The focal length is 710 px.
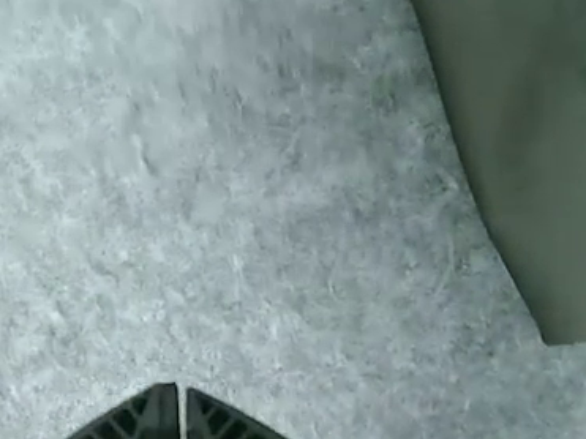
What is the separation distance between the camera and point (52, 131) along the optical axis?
25.5 cm

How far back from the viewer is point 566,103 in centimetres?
25.7

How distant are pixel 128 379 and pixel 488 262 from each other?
135 millimetres

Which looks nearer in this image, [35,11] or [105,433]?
[105,433]

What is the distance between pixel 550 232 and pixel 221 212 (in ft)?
0.372

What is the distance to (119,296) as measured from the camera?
0.254 meters

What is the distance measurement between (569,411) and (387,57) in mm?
138

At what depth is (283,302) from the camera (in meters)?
0.254

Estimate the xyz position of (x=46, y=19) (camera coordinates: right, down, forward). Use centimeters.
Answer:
(-8.8, -7.2, 25.6)

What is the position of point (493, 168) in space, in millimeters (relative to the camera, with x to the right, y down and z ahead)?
(68, -17, 256)

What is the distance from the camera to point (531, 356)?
25.5cm

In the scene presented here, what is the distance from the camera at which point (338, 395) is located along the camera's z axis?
0.834ft

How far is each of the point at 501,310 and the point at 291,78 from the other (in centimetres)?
10.9

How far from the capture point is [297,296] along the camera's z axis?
10.02 inches

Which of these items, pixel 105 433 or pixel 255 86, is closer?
pixel 105 433

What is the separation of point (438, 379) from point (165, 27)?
158 mm

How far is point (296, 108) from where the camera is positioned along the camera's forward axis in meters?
0.256

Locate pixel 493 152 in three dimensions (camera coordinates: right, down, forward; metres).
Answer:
(0.068, -0.022, 0.256)

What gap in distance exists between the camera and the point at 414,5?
25.7 cm

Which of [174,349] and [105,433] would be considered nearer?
[105,433]

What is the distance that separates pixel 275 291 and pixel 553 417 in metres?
0.106
